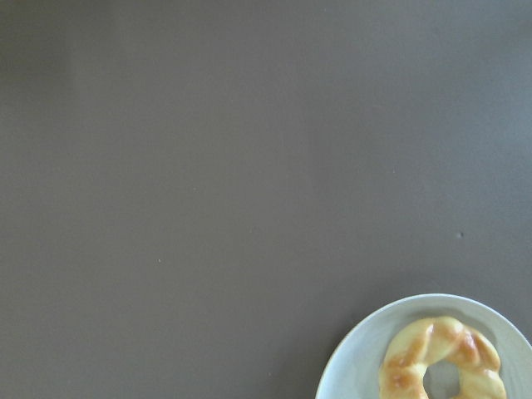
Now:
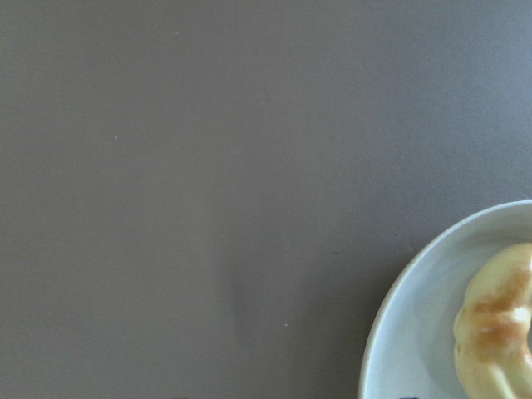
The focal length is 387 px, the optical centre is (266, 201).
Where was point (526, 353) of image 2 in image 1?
[420, 393]
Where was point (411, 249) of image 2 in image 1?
[351, 323]
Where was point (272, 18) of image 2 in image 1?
[256, 174]
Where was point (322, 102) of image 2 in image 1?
[291, 228]
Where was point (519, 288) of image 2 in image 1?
[415, 352]
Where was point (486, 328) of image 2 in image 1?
[395, 377]
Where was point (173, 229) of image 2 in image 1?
[197, 318]
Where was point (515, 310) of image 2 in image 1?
[413, 365]
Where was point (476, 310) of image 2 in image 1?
[389, 365]
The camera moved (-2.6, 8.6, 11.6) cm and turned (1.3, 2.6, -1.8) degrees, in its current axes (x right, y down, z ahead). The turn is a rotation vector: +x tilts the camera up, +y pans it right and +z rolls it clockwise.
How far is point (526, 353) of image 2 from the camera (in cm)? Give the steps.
Match in image 1: (420, 393)
Lens distortion: small
With the camera's turn undone = (420, 393) rotated by (-1.3, -2.6, 1.8) degrees = (395, 405)
Shift in x = 395 − 526 = -131 px
Pixels from centre = 395 − 266 = 129 px
Depth = (focal length × move right − pixels from centre × move ahead) ÷ shift = (387 × (-2.6) − 129 × 11.6) ÷ (-131) = (-1006.2 − 1496.4) ÷ (-131) = -2502.6 ÷ (-131) = 19.1 cm
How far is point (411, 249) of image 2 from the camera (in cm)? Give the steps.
Match in image 1: (351, 323)
Lens distortion: small
With the camera's turn undone = (351, 323) rotated by (-1.3, -2.6, 1.8) degrees = (329, 334)
Shift in y = 334 − 249 = 85 px
Pixels from centre = 334 − 201 = 133 px
Depth = (focal length × move down − pixels from centre × move ahead) ÷ shift = (387 × 8.6 − 133 × 11.6) ÷ 85 = (3328.2 − 1542.8) ÷ 85 = 1785.4 ÷ 85 = 21.0 cm
